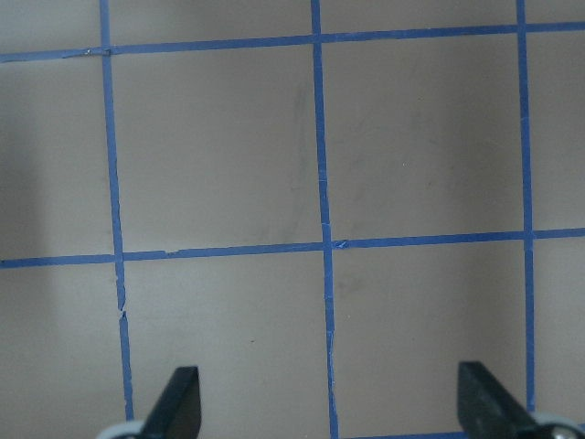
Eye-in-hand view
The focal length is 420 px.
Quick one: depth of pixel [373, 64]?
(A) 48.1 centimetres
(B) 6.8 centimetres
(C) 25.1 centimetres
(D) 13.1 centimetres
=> (A)
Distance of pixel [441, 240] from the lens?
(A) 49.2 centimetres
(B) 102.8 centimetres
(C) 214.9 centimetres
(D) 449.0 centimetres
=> (A)
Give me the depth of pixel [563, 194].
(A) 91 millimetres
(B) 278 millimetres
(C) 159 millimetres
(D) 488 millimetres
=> (D)
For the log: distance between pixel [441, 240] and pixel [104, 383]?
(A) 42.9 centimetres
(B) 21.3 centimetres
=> (A)
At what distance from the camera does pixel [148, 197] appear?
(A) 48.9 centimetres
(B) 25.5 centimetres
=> (A)
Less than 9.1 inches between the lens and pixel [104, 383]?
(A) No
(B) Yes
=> (A)
